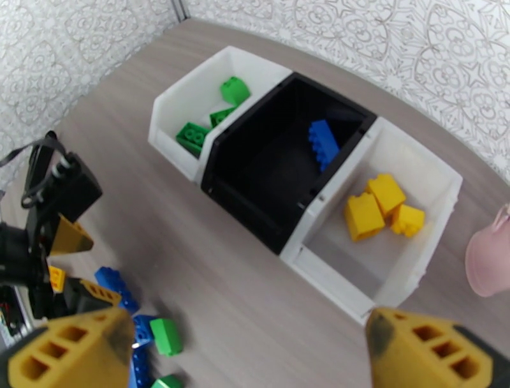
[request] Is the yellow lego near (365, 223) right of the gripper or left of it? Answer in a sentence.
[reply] The yellow lego near (365, 223) lies to the gripper's right.
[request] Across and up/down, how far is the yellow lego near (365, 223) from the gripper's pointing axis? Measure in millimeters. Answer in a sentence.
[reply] The sideways and vertical offset from the gripper's axis to the yellow lego near (365, 223) is 115 millimeters right and 58 millimeters down.
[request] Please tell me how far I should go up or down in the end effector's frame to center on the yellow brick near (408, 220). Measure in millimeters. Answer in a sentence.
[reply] The gripper's vertical error to the yellow brick near (408, 220), expressed in its own frame, is 54 millimeters down.
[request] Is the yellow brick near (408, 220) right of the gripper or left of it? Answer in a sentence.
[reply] The yellow brick near (408, 220) lies to the gripper's right.
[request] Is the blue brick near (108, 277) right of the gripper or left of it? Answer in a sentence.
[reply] The blue brick near (108, 277) lies to the gripper's left.
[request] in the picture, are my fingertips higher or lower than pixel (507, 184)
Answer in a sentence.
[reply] The fingertips are lower in the picture.
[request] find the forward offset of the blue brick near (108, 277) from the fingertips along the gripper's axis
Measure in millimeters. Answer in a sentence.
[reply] Looking down the gripper's axis, the fingertips are behind the blue brick near (108, 277) by 144 millimeters.
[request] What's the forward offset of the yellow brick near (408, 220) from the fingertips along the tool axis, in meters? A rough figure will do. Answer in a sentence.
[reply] Counting only the direction the gripper points, the yellow brick near (408, 220) is ahead of the jaw tips by 0.15 meters.
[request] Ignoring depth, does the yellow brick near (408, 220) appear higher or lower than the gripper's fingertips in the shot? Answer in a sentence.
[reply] In the shot, the yellow brick near (408, 220) appears higher than the gripper's fingertips.
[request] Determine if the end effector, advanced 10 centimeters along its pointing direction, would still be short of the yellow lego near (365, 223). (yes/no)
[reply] yes
